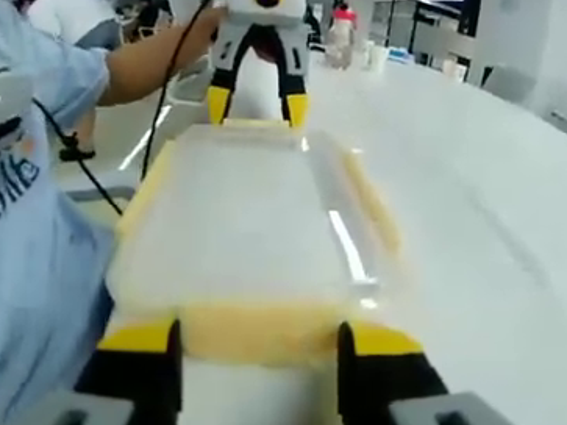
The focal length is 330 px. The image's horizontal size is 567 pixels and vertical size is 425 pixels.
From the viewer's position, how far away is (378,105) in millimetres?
506

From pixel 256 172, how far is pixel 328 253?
94 mm

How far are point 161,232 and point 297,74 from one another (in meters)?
0.22

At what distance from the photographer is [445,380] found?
11.5cm

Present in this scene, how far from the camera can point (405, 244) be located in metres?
0.20

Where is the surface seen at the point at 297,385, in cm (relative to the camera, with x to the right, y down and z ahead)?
(0.6, 6.4, 11.0)

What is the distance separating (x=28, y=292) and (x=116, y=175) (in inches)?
13.90

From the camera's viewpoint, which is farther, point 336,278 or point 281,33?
point 281,33

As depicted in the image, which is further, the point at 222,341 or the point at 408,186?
the point at 408,186

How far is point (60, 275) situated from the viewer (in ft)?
0.75

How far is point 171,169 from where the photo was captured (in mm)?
218

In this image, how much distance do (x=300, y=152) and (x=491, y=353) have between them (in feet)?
0.67

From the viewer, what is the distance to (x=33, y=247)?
0.21 m

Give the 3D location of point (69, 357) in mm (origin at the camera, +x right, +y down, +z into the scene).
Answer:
(-167, 121, 204)

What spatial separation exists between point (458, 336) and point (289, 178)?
0.15 meters

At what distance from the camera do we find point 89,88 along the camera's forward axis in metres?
0.36

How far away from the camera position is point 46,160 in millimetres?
262

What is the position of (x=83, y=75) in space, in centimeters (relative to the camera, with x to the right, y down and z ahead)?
(-26.0, -17.5, 34.3)

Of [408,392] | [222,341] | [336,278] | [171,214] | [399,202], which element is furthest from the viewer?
[399,202]

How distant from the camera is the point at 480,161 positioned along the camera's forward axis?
355 millimetres

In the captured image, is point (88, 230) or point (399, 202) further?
point (88, 230)

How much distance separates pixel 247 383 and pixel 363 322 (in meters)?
0.05

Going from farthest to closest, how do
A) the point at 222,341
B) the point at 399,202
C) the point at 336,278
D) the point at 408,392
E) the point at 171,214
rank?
the point at 399,202
the point at 171,214
the point at 336,278
the point at 222,341
the point at 408,392
